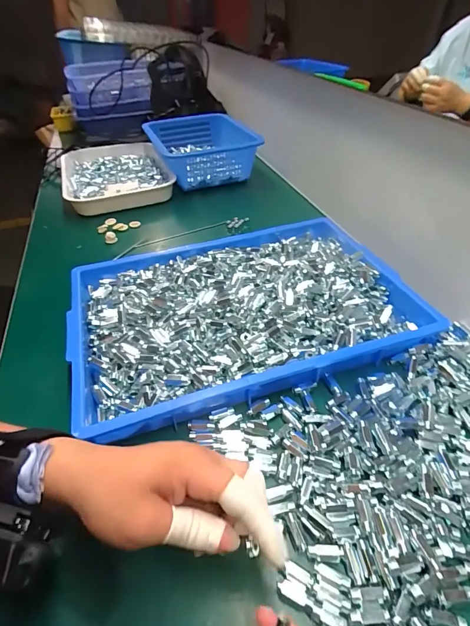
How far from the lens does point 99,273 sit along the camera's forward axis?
52.6 cm

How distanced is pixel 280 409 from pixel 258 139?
62.2cm

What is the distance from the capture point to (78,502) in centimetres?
22.9

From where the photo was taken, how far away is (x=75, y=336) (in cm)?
42.2

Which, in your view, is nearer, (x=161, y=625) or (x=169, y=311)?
(x=161, y=625)

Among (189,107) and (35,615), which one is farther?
(189,107)

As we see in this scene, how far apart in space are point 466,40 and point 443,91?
0.319 metres

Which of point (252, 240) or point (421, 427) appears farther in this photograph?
point (252, 240)

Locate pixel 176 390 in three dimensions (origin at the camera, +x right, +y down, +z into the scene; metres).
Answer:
(-0.062, 0.083, 0.379)

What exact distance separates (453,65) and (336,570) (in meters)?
1.569

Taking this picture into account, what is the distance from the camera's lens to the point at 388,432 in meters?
0.356

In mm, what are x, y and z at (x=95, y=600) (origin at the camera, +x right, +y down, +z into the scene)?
(-106, 219, 270)

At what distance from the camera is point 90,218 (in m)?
0.749

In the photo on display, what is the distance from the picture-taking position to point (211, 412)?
37.7cm

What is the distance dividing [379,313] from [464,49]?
1.264 metres

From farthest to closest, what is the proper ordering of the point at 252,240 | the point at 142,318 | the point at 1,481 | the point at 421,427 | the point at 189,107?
the point at 189,107 → the point at 252,240 → the point at 142,318 → the point at 421,427 → the point at 1,481

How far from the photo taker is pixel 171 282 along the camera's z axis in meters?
0.496

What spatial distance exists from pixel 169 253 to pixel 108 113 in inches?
31.62

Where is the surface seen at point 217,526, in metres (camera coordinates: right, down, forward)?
(-0.011, 0.140, 0.233)

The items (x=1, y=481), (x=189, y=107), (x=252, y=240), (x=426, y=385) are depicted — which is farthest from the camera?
(x=189, y=107)

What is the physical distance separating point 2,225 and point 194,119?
2007 millimetres

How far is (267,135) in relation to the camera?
4.055 feet

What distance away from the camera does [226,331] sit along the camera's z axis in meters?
0.419
